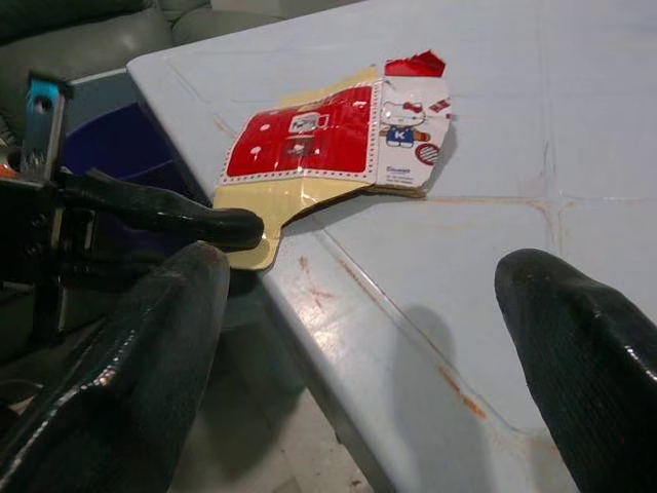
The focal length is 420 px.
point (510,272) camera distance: 94 millimetres.
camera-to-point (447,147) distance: 224 millimetres.
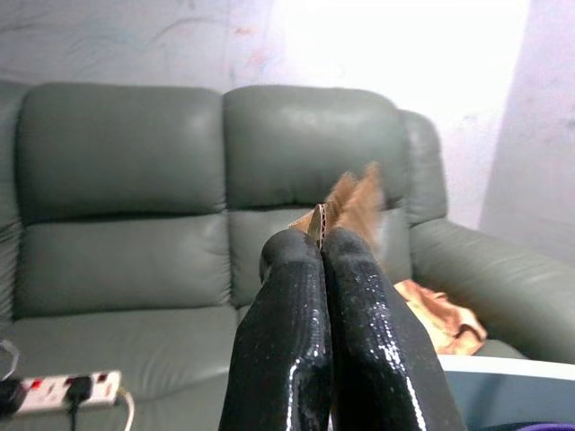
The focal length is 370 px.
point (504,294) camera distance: 829 millimetres.
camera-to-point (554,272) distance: 845 millimetres.
